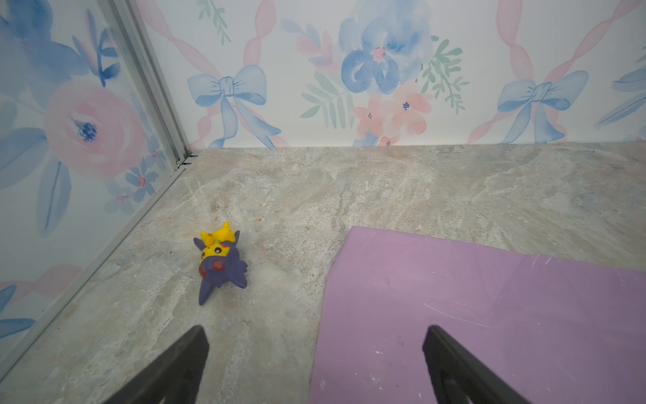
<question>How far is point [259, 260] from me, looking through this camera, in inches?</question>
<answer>That's 9.4 inches.</answer>
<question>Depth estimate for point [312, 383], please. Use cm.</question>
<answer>Estimated at 15.9 centimetres.</answer>
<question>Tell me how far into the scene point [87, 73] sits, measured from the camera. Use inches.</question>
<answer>11.9 inches from the camera.</answer>
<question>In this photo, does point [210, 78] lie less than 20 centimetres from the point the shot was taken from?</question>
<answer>No</answer>
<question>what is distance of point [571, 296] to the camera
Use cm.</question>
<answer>Close to 20.1 centimetres.</answer>
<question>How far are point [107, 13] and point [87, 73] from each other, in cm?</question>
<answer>Just about 9.6 centimetres.</answer>
